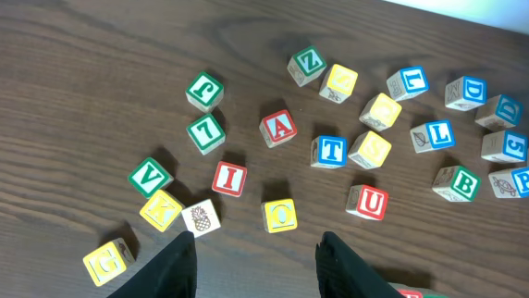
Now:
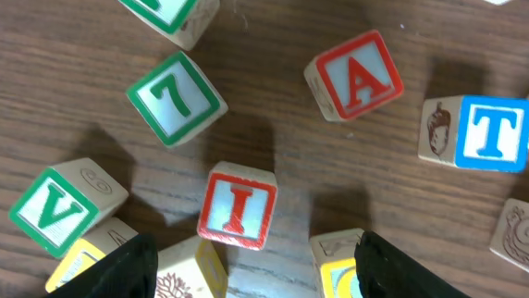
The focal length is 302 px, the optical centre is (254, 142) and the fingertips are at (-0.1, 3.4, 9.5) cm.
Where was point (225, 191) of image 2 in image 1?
[225, 170]
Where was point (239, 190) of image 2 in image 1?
[230, 169]
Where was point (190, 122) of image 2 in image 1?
[212, 140]
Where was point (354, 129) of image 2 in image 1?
[281, 152]
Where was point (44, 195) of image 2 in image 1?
[145, 169]
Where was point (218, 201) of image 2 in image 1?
[222, 174]
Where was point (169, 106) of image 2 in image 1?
[203, 134]
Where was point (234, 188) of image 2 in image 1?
[229, 168]
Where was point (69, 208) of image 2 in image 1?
[156, 175]
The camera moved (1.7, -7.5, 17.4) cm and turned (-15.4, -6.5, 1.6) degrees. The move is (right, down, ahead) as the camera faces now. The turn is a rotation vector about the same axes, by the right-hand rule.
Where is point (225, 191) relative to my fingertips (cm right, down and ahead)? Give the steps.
In image 1: (225, 170)
Lens distortion: small
Without the rotation = (225, 170) rotated by (15.4, 6.5, -1.6) degrees = (259, 88)
Parallax in y = 88 - 191 = -103 px
Pixels from centre = 88 - 142 = -54 px
Depth = (focal length × move down - pixels from centre × move ahead) / parallax = (302 × (-7.5) - (-54) × 17.4) / (-103) = (-2265 - (-939.6)) / (-103) = -1325.4 / (-103) = 12.9 cm
Right of the camera = (x - centre x) × depth / focal length = (225 - 254) × 12.9 / 302 = -1.2 cm
Down from the camera = (y - centre y) × depth / focal length = (191 - 142) × 12.9 / 302 = 2.1 cm
Offset = (right, down, depth) - fingertips = (-1.2, 2.1, 12.9) - (-0.1, 3.4, 9.5) = (-1.1, -1.3, 3.4) cm
Between the fingers? no
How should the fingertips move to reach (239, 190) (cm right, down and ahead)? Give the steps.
In image 1: (230, 169)
Lens distortion: small
Without the rotation = (230, 169) rotated by (15.4, 6.5, -1.6) degrees = (264, 87)
Parallax in y = 87 - 190 = -103 px
Pixels from centre = 87 - 142 = -55 px
Depth = (focal length × move down - pixels from centre × move ahead) / parallax = (302 × (-7.5) - (-55) × 17.4) / (-103) = (-2265 - (-957)) / (-103) = -1308 / (-103) = 12.7 cm
Right of the camera = (x - centre x) × depth / focal length = (239 - 254) × 12.7 / 302 = -0.6 cm
Down from the camera = (y - centre y) × depth / focal length = (190 - 142) × 12.7 / 302 = 2.0 cm
Offset = (right, down, depth) - fingertips = (-0.6, 2.0, 12.7) - (-0.1, 3.4, 9.5) = (-0.5, -1.4, 3.2) cm
Between the fingers? no
